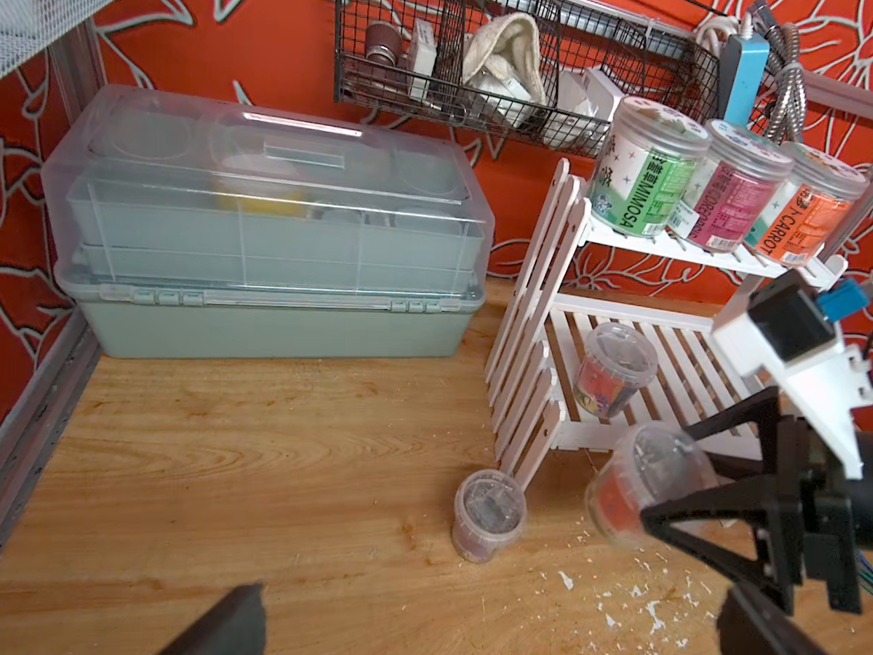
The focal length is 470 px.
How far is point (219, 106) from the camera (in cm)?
51.5
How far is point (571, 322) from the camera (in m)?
0.590
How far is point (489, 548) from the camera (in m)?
0.430
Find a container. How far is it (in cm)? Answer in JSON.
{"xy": [654, 149], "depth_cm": 37.6}
